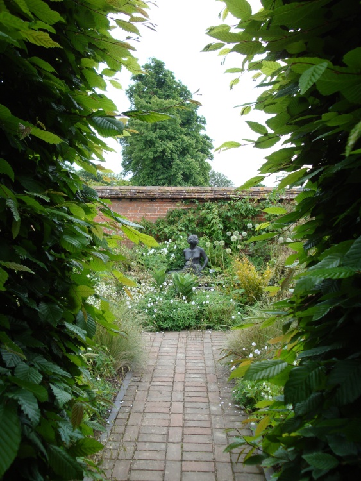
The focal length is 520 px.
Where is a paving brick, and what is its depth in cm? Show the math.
Location: (147, 465)
Endpoints: (131, 464), (163, 465)
Size in pixels = √((163 - 131)² + (465 - 464)²) = 32 px
True size ≈ 21.5 cm
Depth = focal length · true size / size in pixels = 520 · 21.5 / 32 = 349.4 cm
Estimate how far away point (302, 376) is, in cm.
252.6
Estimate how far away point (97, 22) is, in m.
2.783
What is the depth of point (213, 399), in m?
4.014
